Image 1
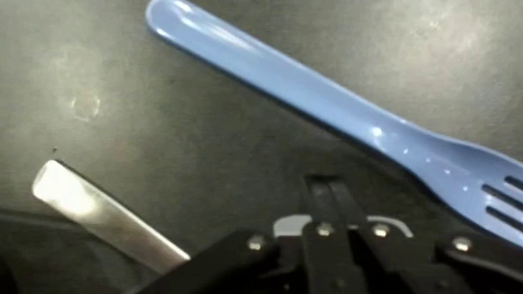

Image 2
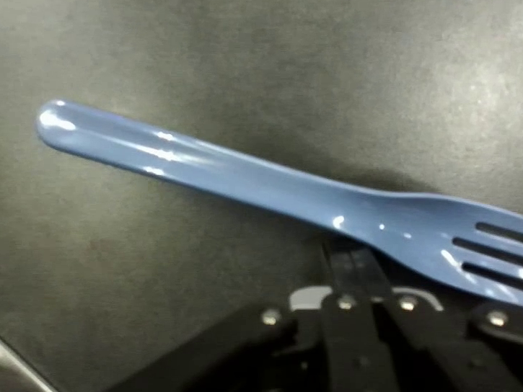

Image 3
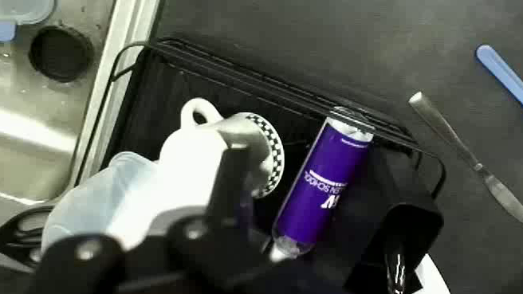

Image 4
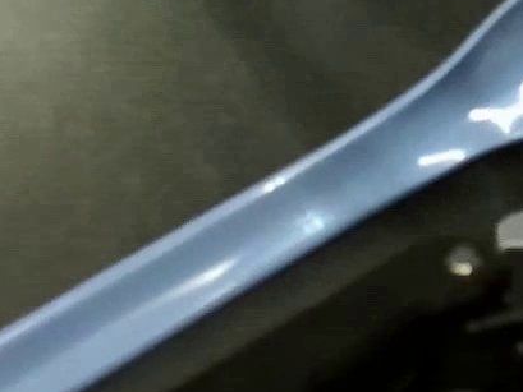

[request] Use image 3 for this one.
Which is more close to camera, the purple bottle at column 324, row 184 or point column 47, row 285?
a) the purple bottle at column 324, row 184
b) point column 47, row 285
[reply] b
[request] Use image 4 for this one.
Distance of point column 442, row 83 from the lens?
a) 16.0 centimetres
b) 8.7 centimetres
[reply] a
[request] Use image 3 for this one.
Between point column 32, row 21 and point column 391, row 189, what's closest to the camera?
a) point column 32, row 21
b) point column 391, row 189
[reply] b
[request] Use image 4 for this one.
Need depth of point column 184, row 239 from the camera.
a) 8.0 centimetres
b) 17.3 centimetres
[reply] b
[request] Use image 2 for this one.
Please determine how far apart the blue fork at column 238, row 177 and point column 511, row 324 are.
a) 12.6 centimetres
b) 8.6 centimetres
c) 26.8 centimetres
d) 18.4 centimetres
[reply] b
